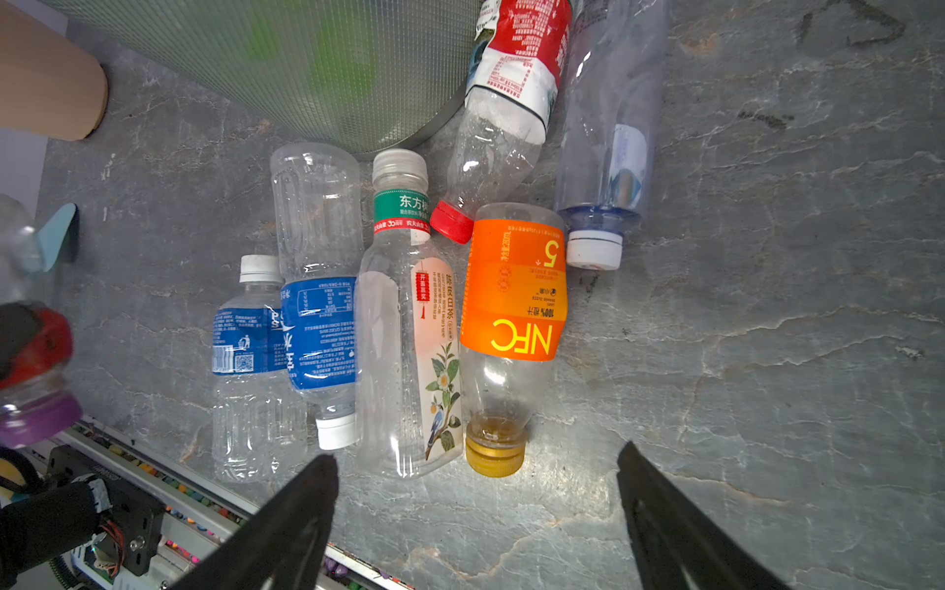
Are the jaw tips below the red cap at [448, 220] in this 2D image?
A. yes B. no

A

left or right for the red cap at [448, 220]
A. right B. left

B

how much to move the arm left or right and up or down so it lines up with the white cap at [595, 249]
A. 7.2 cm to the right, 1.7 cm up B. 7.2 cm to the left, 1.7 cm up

A

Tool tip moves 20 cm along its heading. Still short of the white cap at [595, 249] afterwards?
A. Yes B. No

B

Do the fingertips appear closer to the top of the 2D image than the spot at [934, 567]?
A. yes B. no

A

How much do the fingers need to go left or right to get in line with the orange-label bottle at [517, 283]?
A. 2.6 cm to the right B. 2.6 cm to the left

A

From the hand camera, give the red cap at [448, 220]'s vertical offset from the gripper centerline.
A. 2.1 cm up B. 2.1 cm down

A

